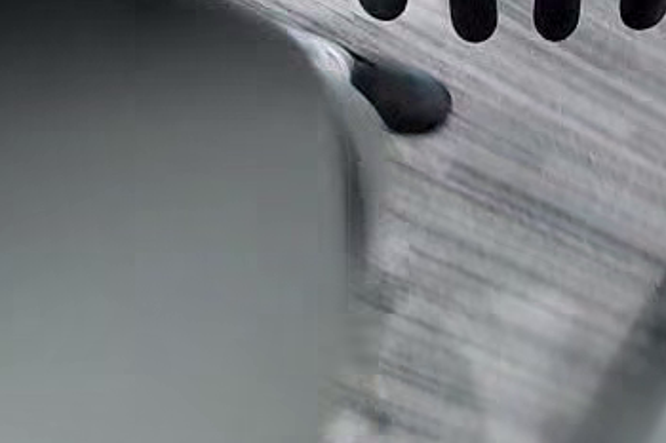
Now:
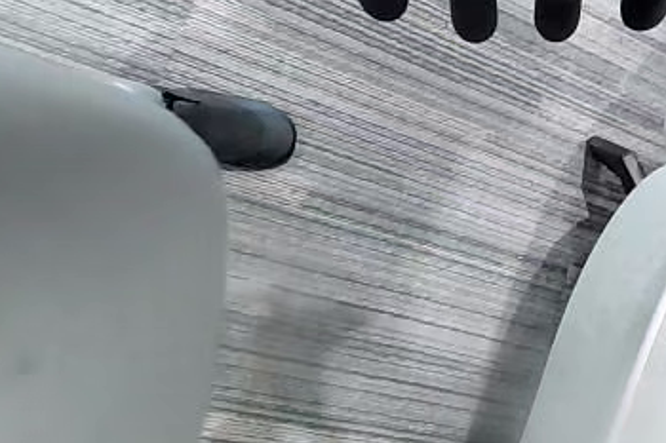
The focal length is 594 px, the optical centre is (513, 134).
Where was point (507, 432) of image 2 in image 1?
[619, 437]
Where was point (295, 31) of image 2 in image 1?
hidden
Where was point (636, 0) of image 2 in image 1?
on the gripper
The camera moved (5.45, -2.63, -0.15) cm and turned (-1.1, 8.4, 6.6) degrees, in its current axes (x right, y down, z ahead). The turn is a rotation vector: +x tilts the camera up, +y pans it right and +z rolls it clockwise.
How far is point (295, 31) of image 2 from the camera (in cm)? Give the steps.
In image 1: hidden, so can't triangulate
Depth by eye ≈ 55.0 cm
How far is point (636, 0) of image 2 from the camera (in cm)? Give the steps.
In image 1: it moves with the camera, so can't triangulate
Depth by eye ≈ 17.6 cm
